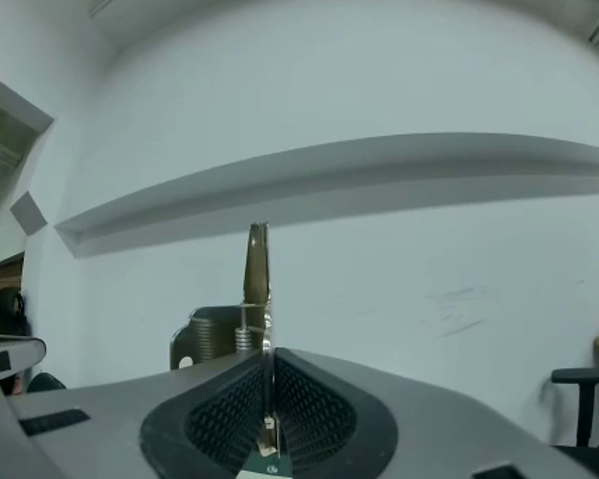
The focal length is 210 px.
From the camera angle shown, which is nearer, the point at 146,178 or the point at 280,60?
the point at 146,178

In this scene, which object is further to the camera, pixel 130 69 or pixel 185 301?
pixel 130 69

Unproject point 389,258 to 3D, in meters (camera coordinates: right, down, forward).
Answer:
(0.267, 0.054, 0.605)

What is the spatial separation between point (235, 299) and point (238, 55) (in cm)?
99.2

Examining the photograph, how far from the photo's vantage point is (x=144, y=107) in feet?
2.40

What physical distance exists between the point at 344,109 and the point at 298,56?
351mm

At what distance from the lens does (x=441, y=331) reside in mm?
534

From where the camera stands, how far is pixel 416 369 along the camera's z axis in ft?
1.70

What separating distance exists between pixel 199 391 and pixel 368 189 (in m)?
0.69

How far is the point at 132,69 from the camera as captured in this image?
926mm

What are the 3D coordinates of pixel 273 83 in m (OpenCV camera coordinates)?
(-0.076, -0.536, 0.626)

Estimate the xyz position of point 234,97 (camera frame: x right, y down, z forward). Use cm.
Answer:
(-21.5, -50.1, 63.6)

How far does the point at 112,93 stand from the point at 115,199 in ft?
3.21

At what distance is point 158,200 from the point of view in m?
0.70

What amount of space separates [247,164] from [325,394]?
23.84 inches

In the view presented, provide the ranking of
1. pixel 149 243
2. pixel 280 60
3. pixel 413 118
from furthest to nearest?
pixel 149 243, pixel 280 60, pixel 413 118

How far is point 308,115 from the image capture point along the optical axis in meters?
0.57

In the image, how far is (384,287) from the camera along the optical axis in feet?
1.93

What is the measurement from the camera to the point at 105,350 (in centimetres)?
63.5

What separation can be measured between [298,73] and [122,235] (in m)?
0.99

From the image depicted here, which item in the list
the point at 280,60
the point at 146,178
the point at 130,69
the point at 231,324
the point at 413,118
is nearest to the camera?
the point at 231,324

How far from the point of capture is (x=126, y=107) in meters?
0.77

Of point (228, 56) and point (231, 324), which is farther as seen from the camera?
point (228, 56)
